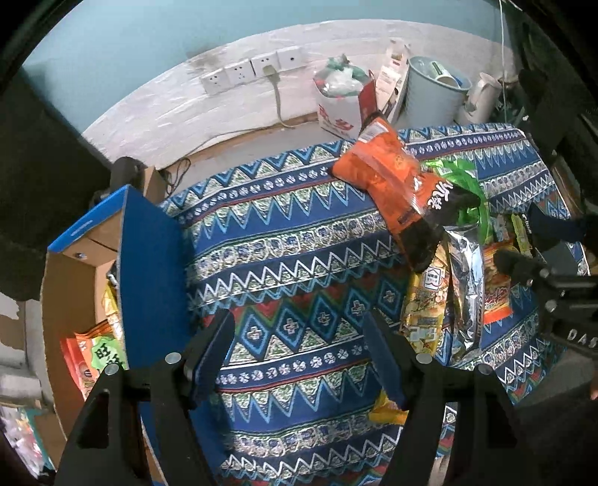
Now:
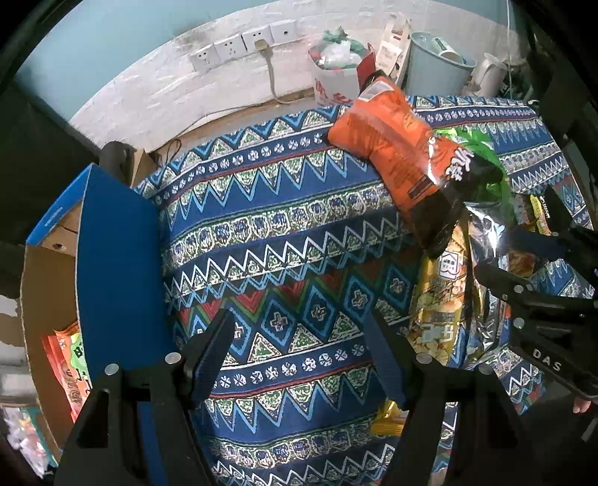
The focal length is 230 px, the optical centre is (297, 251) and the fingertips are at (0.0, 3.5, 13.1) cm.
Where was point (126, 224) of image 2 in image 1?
[157, 240]
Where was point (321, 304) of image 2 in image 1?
[326, 312]
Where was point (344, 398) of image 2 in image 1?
[346, 391]
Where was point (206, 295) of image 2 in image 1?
[229, 303]
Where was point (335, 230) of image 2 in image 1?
[338, 251]
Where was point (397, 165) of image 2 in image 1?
[389, 197]
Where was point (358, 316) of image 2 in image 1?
[357, 321]
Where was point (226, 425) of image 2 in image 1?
[242, 417]
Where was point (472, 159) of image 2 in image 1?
[452, 190]
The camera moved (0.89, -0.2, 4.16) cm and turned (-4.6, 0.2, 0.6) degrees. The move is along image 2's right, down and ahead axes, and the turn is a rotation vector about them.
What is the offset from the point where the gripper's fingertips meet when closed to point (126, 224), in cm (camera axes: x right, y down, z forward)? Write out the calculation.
Match in image 1: (157, 240)
Lens distortion: too large to triangulate
Depth ≈ 17.3 cm
Right of the camera ≈ -16.2 cm
Down from the camera ≈ -2.6 cm
Offset = (right, down, depth) − fingertips = (-16.2, -2.6, 17.3) − (0.0, 3.5, 13.1) = (-16.2, -6.1, 4.2) cm
Is that point where the fingertips would close? no
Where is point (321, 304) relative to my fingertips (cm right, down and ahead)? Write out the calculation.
Match in image 1: (326, 312)
Lens distortion: small
Corrected for the turn = (326, 312) rotated by (4.6, -0.2, -0.6) degrees = (325, 292)
Shift in y = 292 − 304 = -12 px
Pixels from centre = 292 − 251 = 41 px
Depth = (focal length × move down − pixels from centre × move ahead) / shift = (230 × (-0.2) − 41 × 4.16) / (-12) = (-46 − 170.56) / (-12) = -216.56 / (-12) = 18.0 cm
Right of the camera = (x − centre x) × depth / focal length = (321 − 297) × 18.0 / 230 = 1.9 cm
Down from the camera = (y − centre y) × depth / focal length = (304 − 251) × 18.0 / 230 = 4.1 cm
Offset = (right, down, depth) − fingertips = (1.9, 4.1, 18.0) − (0.0, 3.5, 13.1) = (1.9, 0.6, 4.9) cm
Is that point where the fingertips would close? no
